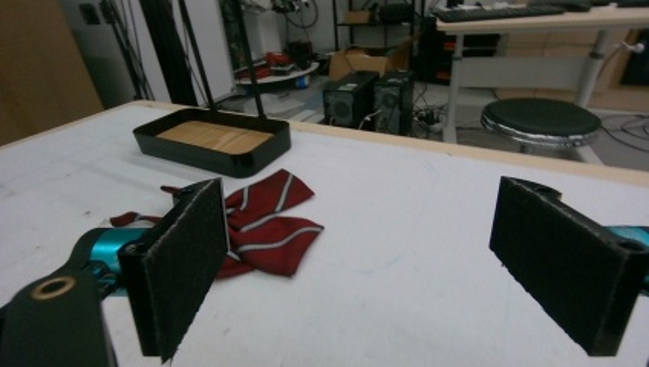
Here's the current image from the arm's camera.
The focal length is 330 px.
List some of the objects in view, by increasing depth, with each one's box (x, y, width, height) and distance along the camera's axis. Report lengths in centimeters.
1. white desk: [0, 102, 649, 265]; 23.7 cm
2. red striped cloth: [110, 170, 213, 108]; 26.5 cm
3. black rectangular tray: [133, 109, 158, 68]; 35.8 cm
4. black round stool: [481, 98, 121, 55]; 96.8 cm
5. white desk: [436, 8, 213, 134]; 154.3 cm
6. black computer tower: [323, 70, 57, 60]; 161.1 cm
7. black computer tower: [373, 72, 40, 64]; 169.9 cm
8. cardboard box: [329, 37, 87, 44]; 244.0 cm
9. cardboard box: [344, 11, 29, 13]; 300.5 cm

